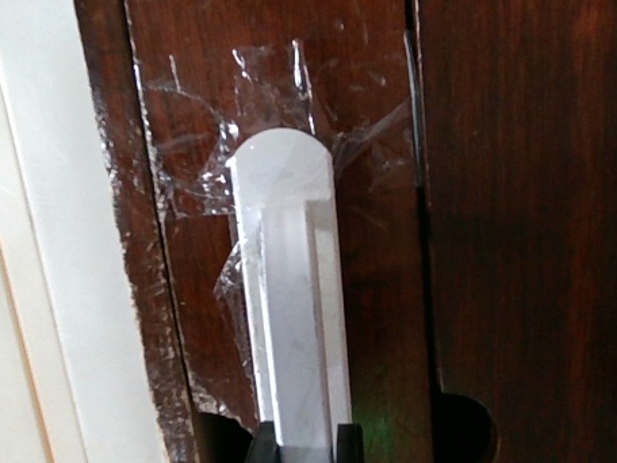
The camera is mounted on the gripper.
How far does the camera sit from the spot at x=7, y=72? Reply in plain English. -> Along the camera's viewing axis, the spot at x=7, y=72 is 16.5 cm out.
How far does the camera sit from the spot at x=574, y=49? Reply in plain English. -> Along the camera's viewing axis, the spot at x=574, y=49 is 15.3 cm out.
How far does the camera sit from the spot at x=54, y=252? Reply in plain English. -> Along the camera's viewing axis, the spot at x=54, y=252 is 17.4 cm out.
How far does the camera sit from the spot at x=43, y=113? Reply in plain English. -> Along the camera's viewing axis, the spot at x=43, y=113 is 16.7 cm out.
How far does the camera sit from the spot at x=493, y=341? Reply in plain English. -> Along the camera's viewing axis, the spot at x=493, y=341 is 17.0 cm out.
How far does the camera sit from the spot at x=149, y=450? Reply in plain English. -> Along the camera's viewing axis, the spot at x=149, y=450 is 18.6 cm out.
